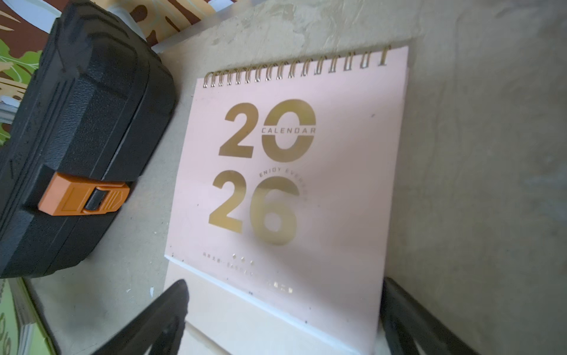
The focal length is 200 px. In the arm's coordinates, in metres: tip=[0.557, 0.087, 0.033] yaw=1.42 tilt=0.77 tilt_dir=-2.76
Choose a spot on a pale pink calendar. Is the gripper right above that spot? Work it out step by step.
Pale pink calendar: at (284, 185)
Spot straight below the gripper: (298, 279)
Error right in the picture ≈ -0.008 m
Error up in the picture ≈ 0.049 m
Picture right, in the arm's axes = (cos(yaw), sin(yaw)) = (cos(1.42), sin(1.42)) = (0.150, 0.989)
Picture up, in the arm's axes = (-sin(yaw), cos(yaw)) = (-0.989, 0.150)
Move = error right × picture right + error up × picture up = -0.008 × (0.150, 0.989) + 0.049 × (-0.989, 0.150) = (-0.050, -0.001) m
New position = tip + move = (0.557, 0.087) + (-0.050, -0.001) = (0.507, 0.086) m
Distance to move = √((-0.050)² + (-0.001)²) = 0.050 m
Lined up (within 0.02 m)? 0.050 ≥ 0.02, so no
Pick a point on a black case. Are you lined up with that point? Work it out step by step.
Black case: at (93, 116)
Spot straight below the gripper: (298, 279)
Error right in the picture ≈ -0.149 m
Error up in the picture ≈ 0.101 m
Picture right, in the arm's axes = (cos(yaw), sin(yaw)) = (cos(1.42), sin(1.42)) = (0.150, 0.989)
Picture up, in the arm's axes = (-sin(yaw), cos(yaw)) = (-0.989, 0.150)
Move = error right × picture right + error up × picture up = -0.149 × (0.150, 0.989) + 0.101 × (-0.989, 0.150) = (-0.122, -0.132) m
New position = tip + move = (0.557, 0.087) + (-0.122, -0.132) = (0.435, -0.045) m
Distance to move = √((-0.122)² + (-0.132)²) = 0.180 m
Lined up (within 0.02 m)? 0.180 ≥ 0.02, so no
